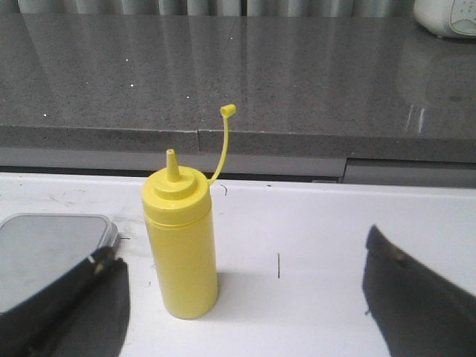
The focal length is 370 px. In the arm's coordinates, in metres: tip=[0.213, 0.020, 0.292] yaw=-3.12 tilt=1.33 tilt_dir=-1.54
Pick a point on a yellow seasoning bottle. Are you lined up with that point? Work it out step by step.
Yellow seasoning bottle: pixel (175, 191)
Going straight down, the gripper lands: below the picture
Gap right in the picture ≈ -0.058 m
Gap up in the picture ≈ 0.163 m
Picture right, in the arm's axes = (cos(yaw), sin(yaw)) = (cos(-3.12), sin(-3.12)) = (-1.000, -0.022)
Picture up, in the arm's axes = (-sin(yaw), cos(yaw)) = (0.022, -1.000)
Move = gap right × picture right + gap up × picture up = -0.058 × (-1.000, -0.022) + 0.163 × (0.022, -1.000) = (0.062, -0.162) m
Goal = tip + move = (0.213, 0.020) + (0.062, -0.162) = (0.275, -0.142) m
Distance to move = √(0.062² + (-0.162)²) = 0.173 m
Lined up (within 0.02 m)? 0.173 ≥ 0.02, so no
